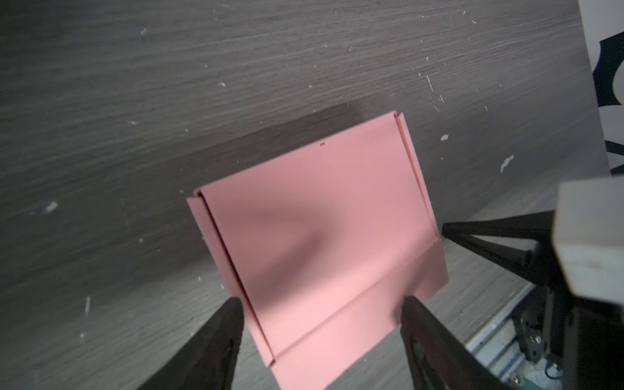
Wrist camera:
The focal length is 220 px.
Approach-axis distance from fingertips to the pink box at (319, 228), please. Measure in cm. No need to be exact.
4
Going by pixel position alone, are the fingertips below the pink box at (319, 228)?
yes
